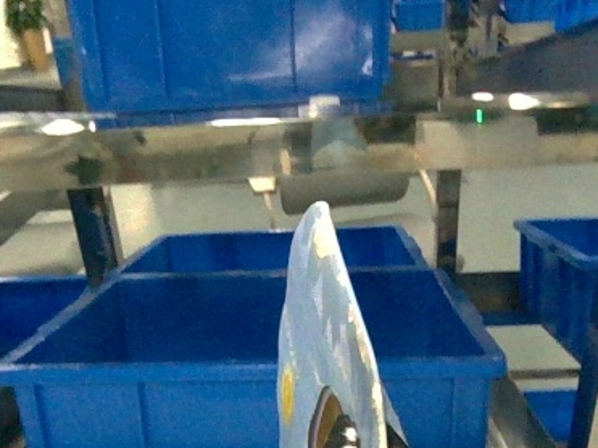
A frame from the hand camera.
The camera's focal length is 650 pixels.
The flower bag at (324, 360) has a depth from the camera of 13 centimeters.
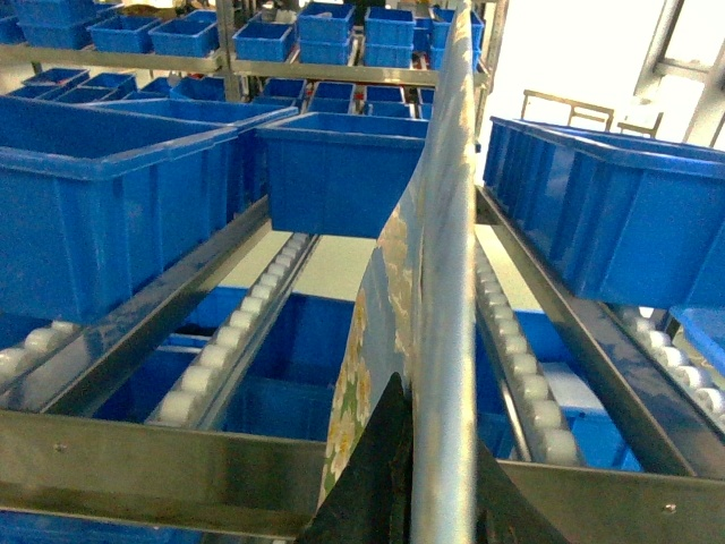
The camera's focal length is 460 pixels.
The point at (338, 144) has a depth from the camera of 66 centimeters.
